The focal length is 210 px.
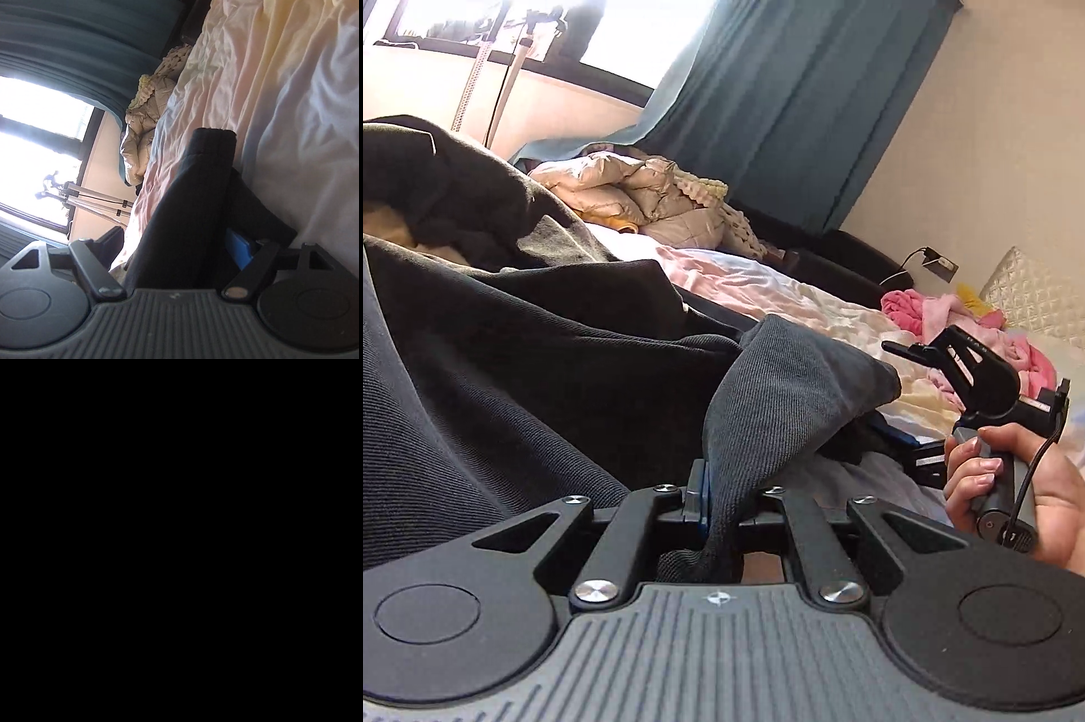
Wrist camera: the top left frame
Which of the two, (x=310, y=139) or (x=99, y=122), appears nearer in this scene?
(x=310, y=139)

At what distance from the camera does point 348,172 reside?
3.87 inches

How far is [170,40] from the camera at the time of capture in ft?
4.526

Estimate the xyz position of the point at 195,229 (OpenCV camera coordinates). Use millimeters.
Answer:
(9, 28, 120)

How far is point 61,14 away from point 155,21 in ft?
2.513

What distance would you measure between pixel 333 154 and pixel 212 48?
1.167 ft

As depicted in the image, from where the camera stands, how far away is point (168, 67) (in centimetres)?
109.9

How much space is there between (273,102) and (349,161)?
11.2cm

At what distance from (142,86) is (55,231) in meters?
1.588

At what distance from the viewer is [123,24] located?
1.262 metres

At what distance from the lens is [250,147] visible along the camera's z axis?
20.3 centimetres

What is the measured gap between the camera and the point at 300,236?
0.368 feet

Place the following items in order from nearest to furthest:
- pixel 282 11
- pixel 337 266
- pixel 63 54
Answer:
1. pixel 337 266
2. pixel 282 11
3. pixel 63 54

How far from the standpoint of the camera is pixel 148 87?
1051mm

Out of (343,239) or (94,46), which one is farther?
(94,46)

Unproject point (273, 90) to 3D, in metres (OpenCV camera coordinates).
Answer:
(0.098, -0.093, 0.194)

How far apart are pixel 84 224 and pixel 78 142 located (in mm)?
701

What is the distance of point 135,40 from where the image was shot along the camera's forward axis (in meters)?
1.325

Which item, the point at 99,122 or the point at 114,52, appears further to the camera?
the point at 99,122

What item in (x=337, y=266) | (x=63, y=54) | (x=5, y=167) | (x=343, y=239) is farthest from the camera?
(x=5, y=167)

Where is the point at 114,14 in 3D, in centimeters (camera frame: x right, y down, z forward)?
(-48.7, -126.2, 121.6)

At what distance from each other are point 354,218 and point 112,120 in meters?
1.634

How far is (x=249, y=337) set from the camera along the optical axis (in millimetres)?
39
